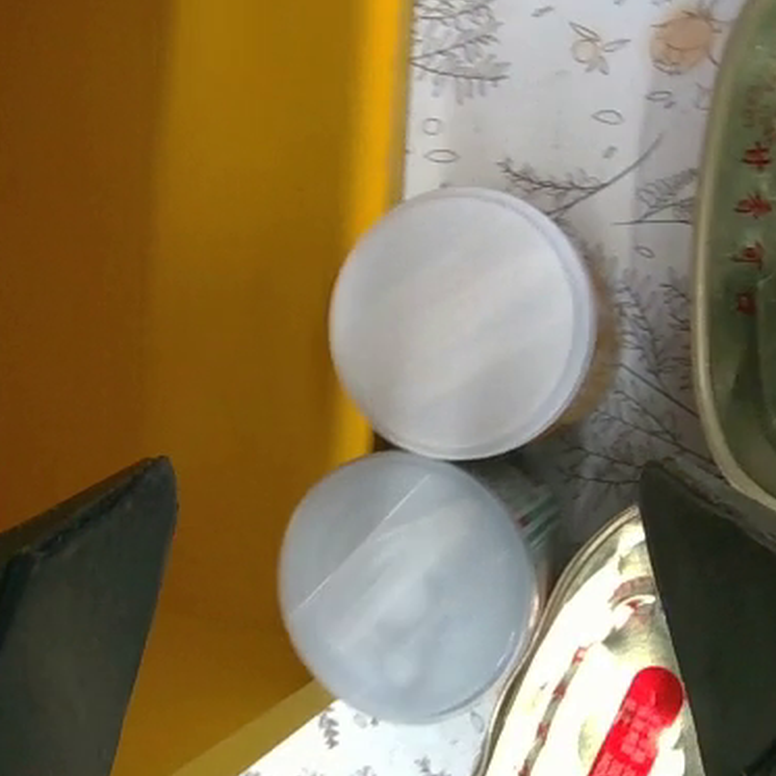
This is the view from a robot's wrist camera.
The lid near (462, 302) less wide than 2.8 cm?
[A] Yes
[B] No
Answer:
[B] No
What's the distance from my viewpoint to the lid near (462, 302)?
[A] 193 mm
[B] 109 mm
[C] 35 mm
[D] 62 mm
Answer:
[A] 193 mm
